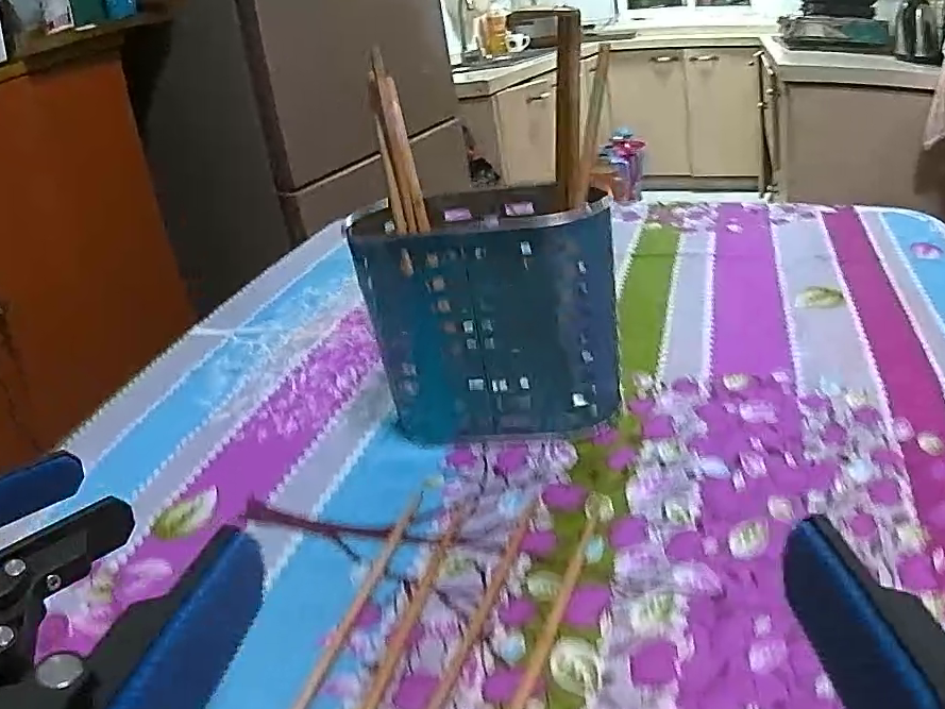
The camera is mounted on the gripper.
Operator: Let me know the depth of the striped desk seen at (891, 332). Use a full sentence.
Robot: The camera sees the striped desk seen at (891, 332) at a depth of 44.7 centimeters.
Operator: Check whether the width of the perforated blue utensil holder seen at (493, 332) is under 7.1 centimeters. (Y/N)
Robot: N.
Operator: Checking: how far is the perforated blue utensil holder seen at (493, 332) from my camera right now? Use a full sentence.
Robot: The distance between the lens and the perforated blue utensil holder seen at (493, 332) is 36.4 centimeters.
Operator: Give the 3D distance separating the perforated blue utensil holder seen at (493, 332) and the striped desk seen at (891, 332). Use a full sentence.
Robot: As the crow flies, the perforated blue utensil holder seen at (493, 332) to the striped desk seen at (891, 332) is 31.1 centimeters.
